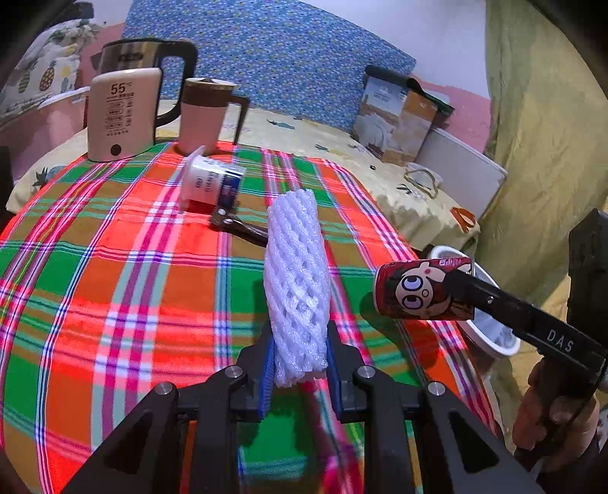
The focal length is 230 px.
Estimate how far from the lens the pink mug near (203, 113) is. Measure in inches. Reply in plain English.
The distance from the camera to the pink mug near (203, 113) is 11.3 in.
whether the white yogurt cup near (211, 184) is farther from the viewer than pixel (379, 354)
yep
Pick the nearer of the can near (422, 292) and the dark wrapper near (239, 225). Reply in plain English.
Looking at the can near (422, 292) and the dark wrapper near (239, 225), what sits nearer the lens is the can.
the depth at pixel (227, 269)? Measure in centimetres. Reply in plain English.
The distance from the camera to pixel (227, 269) is 18.9 cm.
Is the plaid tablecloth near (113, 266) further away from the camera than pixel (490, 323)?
nope
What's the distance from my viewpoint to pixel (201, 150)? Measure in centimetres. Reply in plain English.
From the lens, pixel (201, 150) is about 21.2 cm away.
